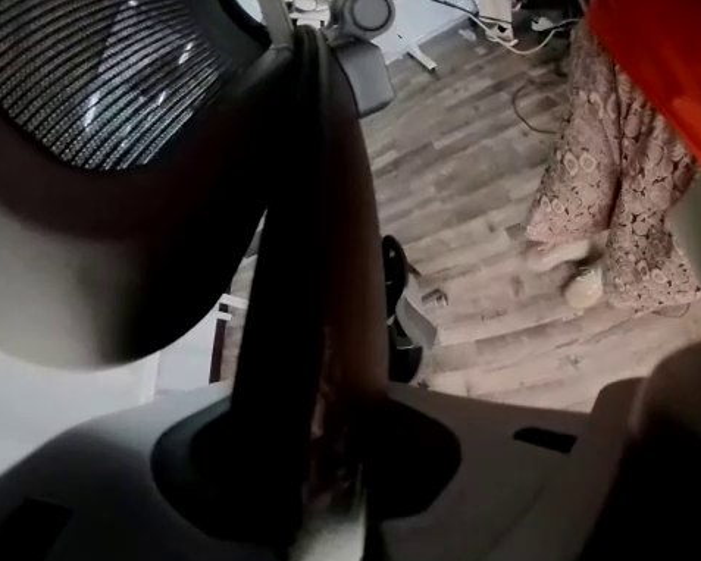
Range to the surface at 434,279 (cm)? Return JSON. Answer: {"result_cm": 101.0}
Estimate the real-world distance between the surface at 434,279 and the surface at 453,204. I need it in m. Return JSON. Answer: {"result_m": 0.382}
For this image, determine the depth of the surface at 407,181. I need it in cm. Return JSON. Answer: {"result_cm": 122.2}
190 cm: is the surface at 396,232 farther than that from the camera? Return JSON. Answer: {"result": false}
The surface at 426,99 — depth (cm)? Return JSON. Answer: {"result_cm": 126.6}
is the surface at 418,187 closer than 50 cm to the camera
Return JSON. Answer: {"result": false}
